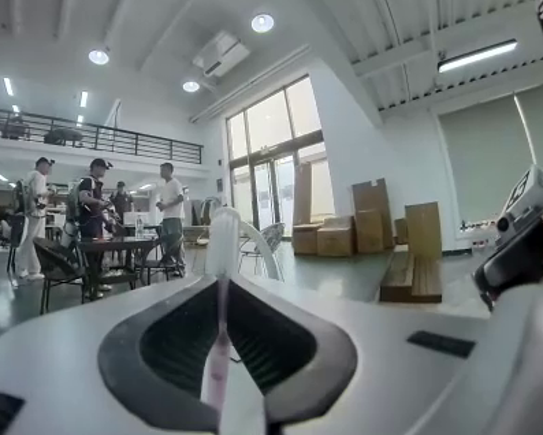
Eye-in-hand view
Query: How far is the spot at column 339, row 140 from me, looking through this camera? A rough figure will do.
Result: 166 inches
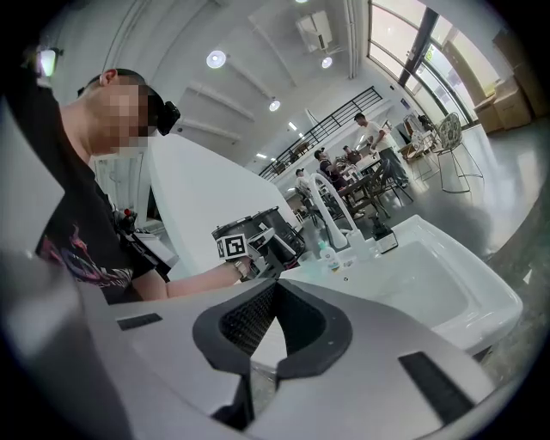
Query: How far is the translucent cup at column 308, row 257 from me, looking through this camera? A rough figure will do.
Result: 21 inches
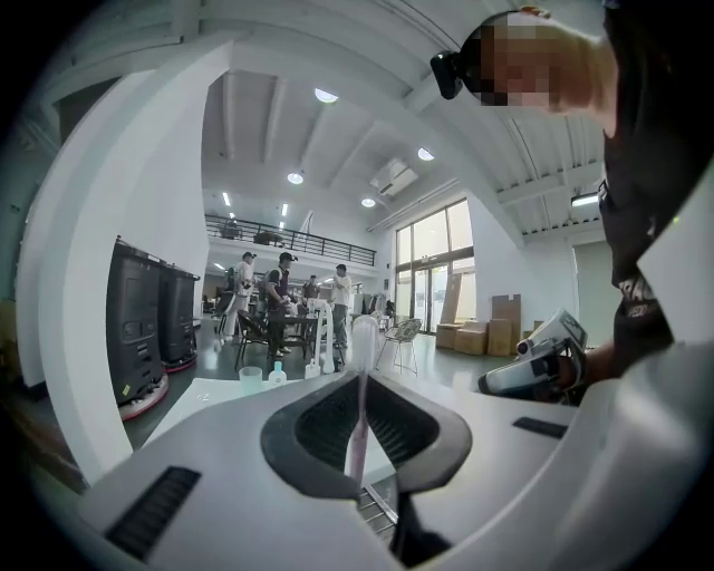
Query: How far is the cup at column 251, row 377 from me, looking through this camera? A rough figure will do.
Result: 18 inches
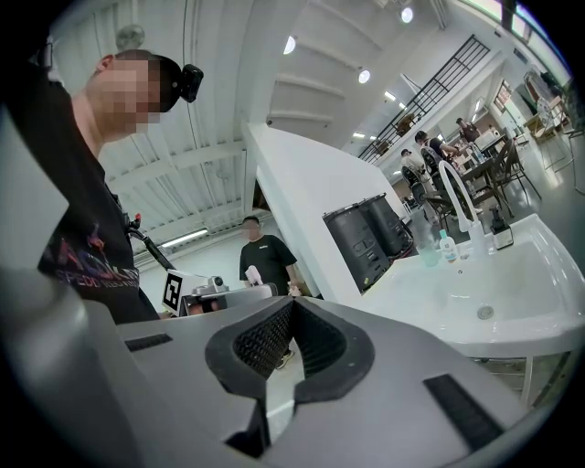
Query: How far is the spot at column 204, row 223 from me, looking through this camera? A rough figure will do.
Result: 114 inches
